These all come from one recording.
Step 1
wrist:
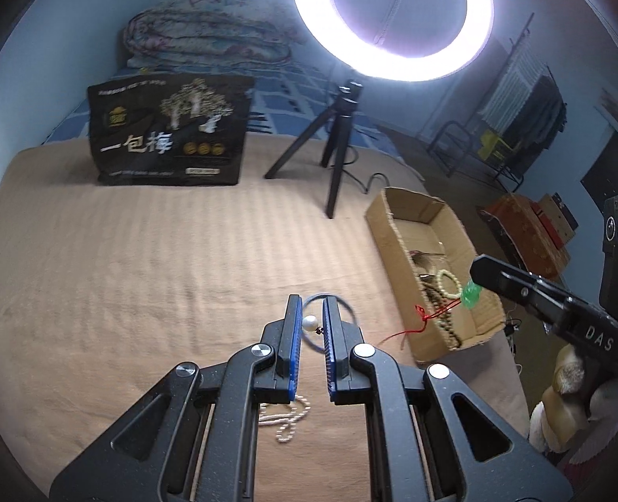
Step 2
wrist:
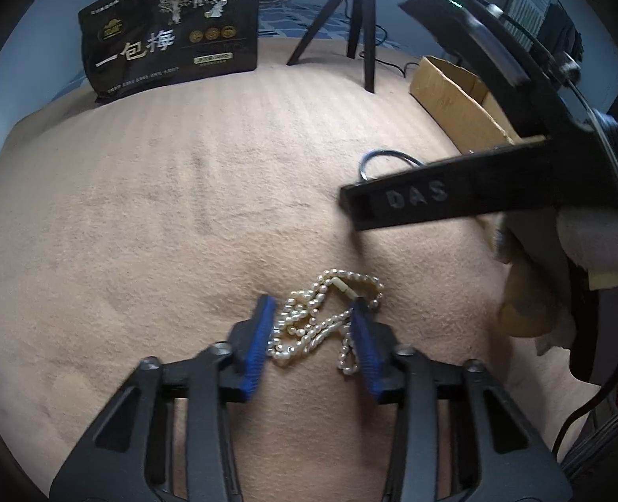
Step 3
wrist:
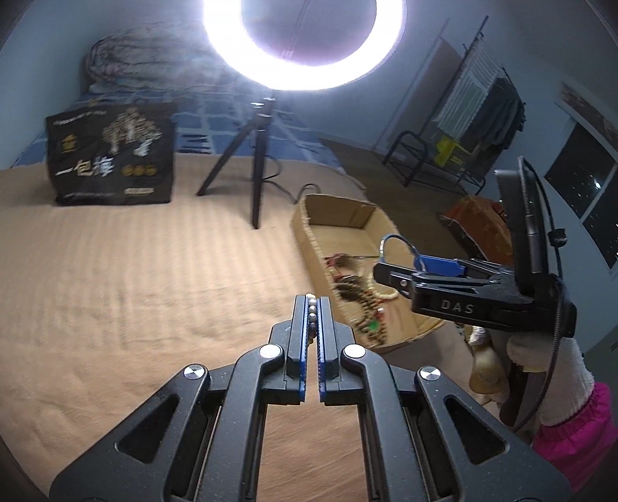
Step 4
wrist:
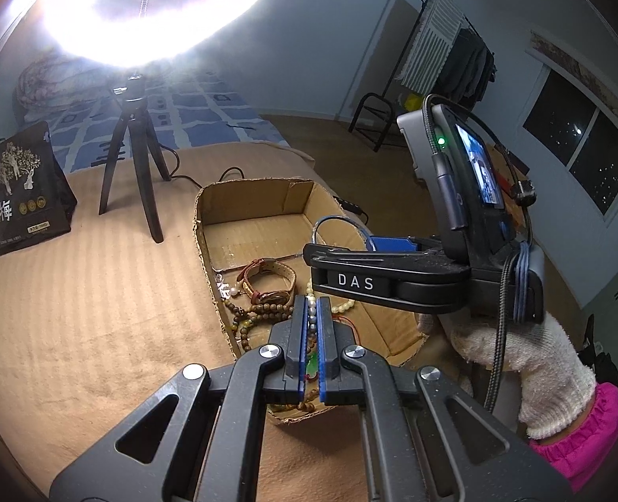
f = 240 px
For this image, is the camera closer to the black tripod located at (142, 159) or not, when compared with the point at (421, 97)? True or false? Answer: true
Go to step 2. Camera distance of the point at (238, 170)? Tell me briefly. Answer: Approximately 15.8 cm.
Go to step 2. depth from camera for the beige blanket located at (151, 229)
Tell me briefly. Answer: 12.9 cm.
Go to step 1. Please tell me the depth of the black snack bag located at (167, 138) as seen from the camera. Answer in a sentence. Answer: It's roughly 26.4 cm from the lens.
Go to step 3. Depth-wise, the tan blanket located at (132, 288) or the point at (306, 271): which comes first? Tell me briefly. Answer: The tan blanket located at (132, 288), I think.
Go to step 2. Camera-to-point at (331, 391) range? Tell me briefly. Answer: Close to 10.5 cm.
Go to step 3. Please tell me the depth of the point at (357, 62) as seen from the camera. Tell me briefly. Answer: 25.8 cm, roughly.
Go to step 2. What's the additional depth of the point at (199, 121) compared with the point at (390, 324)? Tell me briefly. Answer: 5.6 cm, approximately.
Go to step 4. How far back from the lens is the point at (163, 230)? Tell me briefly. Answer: Somewhere near 28.4 cm.
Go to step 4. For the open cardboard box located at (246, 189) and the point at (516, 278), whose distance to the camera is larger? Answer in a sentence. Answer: The open cardboard box located at (246, 189) is further.
